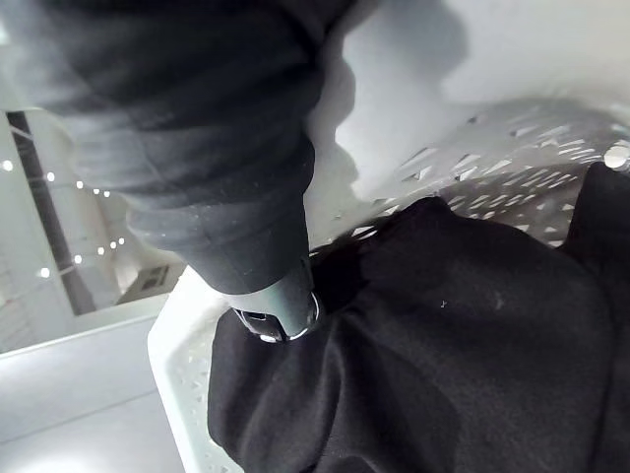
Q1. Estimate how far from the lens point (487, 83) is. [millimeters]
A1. Point (487, 83) sits about 74 mm away.

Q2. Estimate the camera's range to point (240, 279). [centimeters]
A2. Looks like 7.2 cm.

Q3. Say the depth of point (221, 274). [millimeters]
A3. That's 71 mm.

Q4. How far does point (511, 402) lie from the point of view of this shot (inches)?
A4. Approximately 3.7 in.

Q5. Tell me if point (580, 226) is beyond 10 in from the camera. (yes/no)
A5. No.

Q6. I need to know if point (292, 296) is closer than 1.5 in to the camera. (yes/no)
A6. No.

